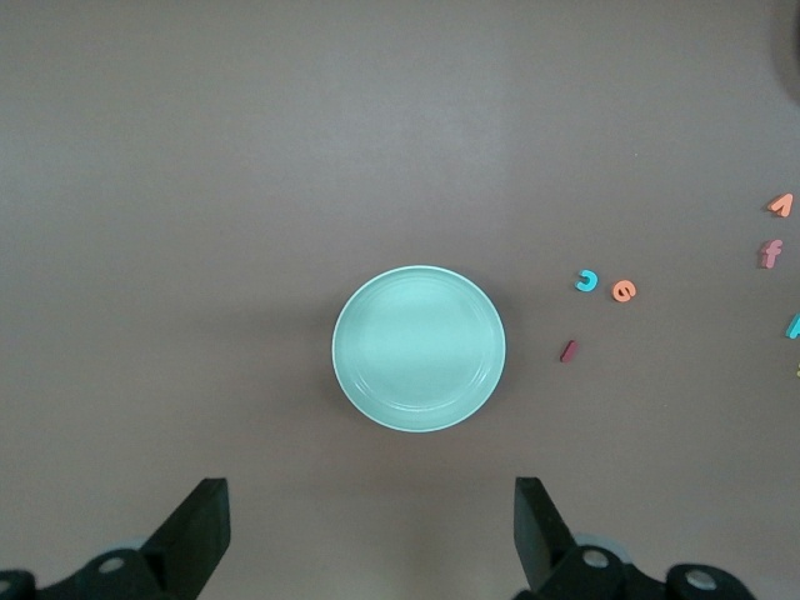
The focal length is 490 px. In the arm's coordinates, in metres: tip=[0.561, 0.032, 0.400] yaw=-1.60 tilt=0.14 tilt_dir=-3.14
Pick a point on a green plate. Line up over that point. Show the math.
Green plate: pixel (419, 349)
Going straight down, the gripper lands at: (392, 282)
Offset right in the image ~ 0.028 m
Offset up in the image ~ -0.081 m
Image right, in the arm's axes = (cos(yaw), sin(yaw)) = (cos(-1.60), sin(-1.60)) = (-0.029, -1.000)
Image up, in the arm's axes = (-sin(yaw), cos(yaw)) = (1.000, -0.029)
Move = offset right * image right + offset up * image up = 0.028 * (-0.029, -1.000) + (-0.081) * (1.000, -0.029) = (-0.082, -0.026) m
Goal = tip + move = (0.561, 0.032) + (-0.082, -0.026) = (0.479, 0.006) m
Distance to move = sqrt((-0.082)**2 + (-0.026)**2) = 0.086 m
Lined up before the move (within 0.02 m)? 0.086 >= 0.02, so no
